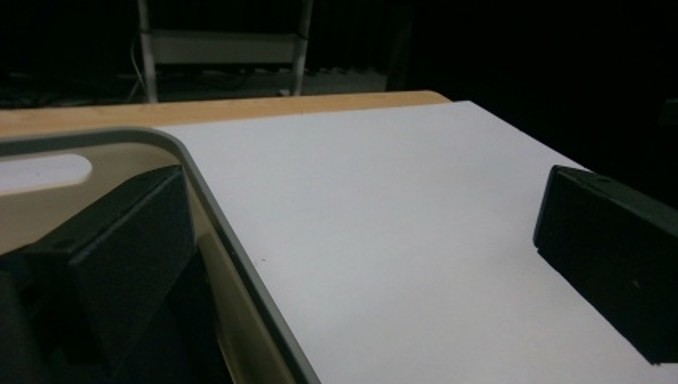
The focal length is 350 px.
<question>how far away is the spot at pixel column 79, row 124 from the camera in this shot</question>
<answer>41.7 centimetres.</answer>
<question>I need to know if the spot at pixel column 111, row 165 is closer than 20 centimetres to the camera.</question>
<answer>nope</answer>
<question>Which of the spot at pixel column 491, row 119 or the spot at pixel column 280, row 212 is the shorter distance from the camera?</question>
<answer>I'd say the spot at pixel column 280, row 212.</answer>
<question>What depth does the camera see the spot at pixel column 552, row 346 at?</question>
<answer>27.9 centimetres.</answer>
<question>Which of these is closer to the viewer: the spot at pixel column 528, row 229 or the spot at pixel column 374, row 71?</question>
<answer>The spot at pixel column 528, row 229 is nearer.</answer>
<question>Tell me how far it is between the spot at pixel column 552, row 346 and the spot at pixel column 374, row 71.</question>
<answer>They're about 284.7 centimetres apart.</answer>
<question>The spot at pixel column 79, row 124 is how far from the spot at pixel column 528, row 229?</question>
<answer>roughly 55.4 centimetres</answer>
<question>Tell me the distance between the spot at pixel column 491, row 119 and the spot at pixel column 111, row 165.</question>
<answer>Best guess: 65.6 centimetres.</answer>
